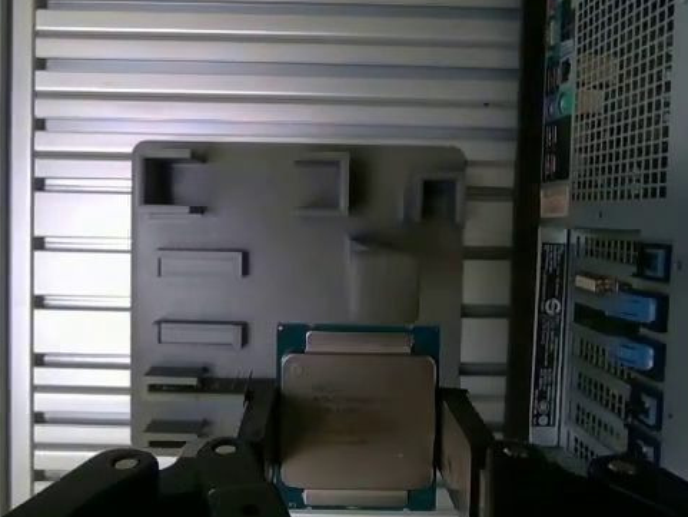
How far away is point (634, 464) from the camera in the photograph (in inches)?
4.41

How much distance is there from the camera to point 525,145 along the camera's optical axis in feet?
1.184

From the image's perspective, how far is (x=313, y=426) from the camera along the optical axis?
0.158 metres

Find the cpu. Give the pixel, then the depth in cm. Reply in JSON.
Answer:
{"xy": [358, 420], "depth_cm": 15.8}

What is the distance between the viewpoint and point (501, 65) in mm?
374

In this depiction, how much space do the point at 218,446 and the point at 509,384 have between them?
0.301 meters

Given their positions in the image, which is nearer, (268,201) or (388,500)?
(388,500)

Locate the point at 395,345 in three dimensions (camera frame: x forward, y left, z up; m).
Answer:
(0.162, -0.014, -0.025)

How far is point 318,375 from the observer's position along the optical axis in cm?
15.7

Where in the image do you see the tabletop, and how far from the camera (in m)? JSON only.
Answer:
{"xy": [285, 29], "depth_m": 0.365}

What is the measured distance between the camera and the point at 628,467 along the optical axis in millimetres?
111

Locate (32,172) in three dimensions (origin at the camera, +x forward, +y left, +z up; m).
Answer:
(0.367, 0.210, 0.058)

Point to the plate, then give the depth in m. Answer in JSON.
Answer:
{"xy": [285, 274], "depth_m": 0.371}

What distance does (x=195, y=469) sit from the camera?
10.9 cm

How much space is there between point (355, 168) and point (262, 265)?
8.8cm

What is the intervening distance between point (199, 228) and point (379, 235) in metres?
0.118

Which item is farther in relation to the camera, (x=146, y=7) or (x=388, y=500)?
(x=146, y=7)

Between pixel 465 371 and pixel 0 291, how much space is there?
31.8 centimetres

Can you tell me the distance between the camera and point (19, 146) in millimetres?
361

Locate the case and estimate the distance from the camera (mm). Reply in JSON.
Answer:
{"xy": [627, 100], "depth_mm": 269}

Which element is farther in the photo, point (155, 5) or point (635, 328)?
point (155, 5)
